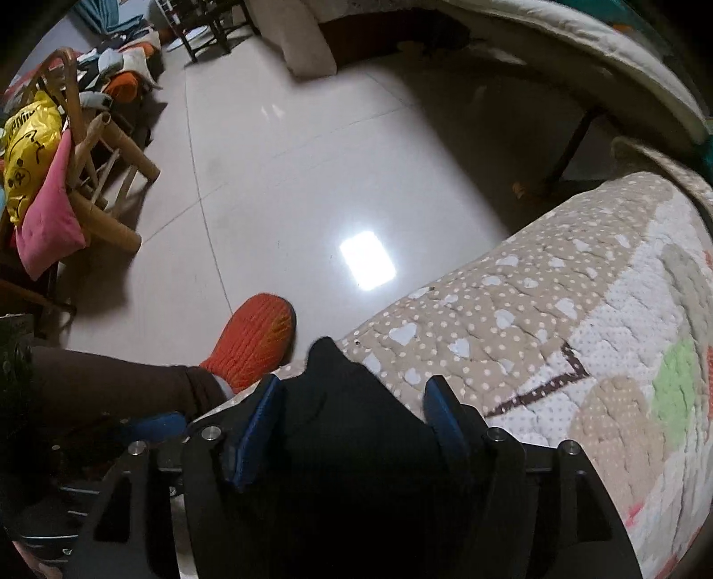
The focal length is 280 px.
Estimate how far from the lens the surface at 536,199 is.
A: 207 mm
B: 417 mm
B

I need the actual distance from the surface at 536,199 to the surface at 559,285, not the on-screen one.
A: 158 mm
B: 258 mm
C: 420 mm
C

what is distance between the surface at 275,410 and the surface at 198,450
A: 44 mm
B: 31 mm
A

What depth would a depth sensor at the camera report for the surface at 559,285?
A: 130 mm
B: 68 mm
A

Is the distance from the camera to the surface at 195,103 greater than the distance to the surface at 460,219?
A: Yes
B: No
A

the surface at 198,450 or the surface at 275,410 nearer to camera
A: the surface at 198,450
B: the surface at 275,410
A

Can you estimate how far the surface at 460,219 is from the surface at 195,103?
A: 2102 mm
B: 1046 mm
B

